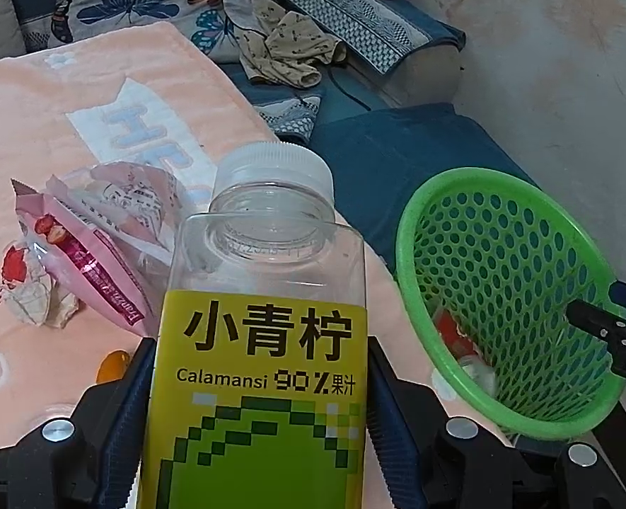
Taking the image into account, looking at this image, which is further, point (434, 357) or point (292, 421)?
point (434, 357)

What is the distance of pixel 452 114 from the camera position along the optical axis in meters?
1.065

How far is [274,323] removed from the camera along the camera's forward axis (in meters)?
0.100

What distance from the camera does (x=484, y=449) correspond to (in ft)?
0.243

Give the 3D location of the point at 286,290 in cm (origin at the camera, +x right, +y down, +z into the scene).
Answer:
(-0.6, 0.9, 10.4)

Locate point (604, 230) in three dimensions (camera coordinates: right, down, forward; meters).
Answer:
(0.683, -0.047, 0.848)

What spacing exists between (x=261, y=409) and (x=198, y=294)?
0.031 meters

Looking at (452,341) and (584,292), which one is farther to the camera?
(452,341)

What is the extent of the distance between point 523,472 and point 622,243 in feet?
3.288

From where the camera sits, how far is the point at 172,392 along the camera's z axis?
0.090 metres

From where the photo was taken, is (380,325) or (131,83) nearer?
(380,325)

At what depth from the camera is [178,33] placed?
0.478 meters

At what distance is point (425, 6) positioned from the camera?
41.07 inches

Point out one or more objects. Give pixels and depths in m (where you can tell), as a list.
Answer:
- green perforated basket [569,393]: 0.370 m
- pink snack wrapper [88,251]: 0.210 m
- empty clear juice bottle [257,435]
- crumpled white wrapper [35,294]: 0.214 m
- small orange scrap [114,366]

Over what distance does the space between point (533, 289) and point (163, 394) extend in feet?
1.591

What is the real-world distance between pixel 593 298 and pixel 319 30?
3.075 feet

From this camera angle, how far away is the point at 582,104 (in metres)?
0.797

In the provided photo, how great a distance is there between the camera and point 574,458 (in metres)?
0.068
